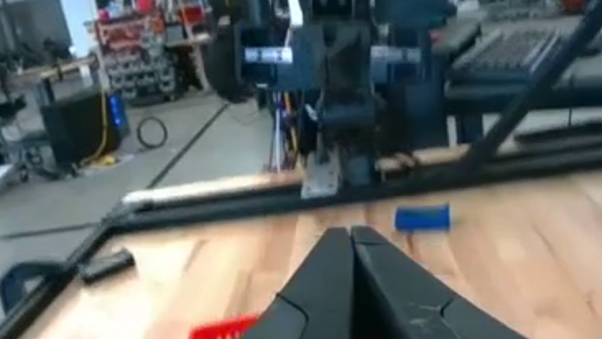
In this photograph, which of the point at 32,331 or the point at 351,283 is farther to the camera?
the point at 32,331

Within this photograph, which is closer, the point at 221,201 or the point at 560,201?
the point at 560,201

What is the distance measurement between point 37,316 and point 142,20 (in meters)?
4.90

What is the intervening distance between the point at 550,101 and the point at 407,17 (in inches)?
17.49

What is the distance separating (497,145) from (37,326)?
587 mm

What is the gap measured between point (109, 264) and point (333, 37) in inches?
14.94

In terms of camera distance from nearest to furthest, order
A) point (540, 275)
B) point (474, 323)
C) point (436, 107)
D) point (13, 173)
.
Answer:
point (474, 323)
point (540, 275)
point (436, 107)
point (13, 173)

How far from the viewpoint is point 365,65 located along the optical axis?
504 millimetres

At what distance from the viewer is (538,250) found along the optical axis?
20.75 inches

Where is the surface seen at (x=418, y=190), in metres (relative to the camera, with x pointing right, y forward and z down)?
(0.155, 0.705, 0.027)

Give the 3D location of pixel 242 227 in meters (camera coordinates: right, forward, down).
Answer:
(-0.077, 0.704, 0.076)

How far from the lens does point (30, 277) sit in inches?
24.59

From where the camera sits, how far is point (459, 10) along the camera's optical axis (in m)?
1.36

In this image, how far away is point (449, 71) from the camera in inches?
38.79

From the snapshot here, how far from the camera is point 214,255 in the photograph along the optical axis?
64.5cm

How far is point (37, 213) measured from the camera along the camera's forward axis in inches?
135.27

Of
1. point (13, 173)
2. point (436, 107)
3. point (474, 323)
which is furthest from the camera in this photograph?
point (13, 173)

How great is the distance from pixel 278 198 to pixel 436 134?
42.4 cm

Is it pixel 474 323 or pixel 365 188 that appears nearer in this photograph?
pixel 474 323

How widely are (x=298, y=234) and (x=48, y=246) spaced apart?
2.67 metres

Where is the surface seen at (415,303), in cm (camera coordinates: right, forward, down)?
(1.5, 7.2, 1.8)

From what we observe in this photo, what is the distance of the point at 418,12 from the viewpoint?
124.1 centimetres

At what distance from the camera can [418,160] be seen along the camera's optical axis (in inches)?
29.92
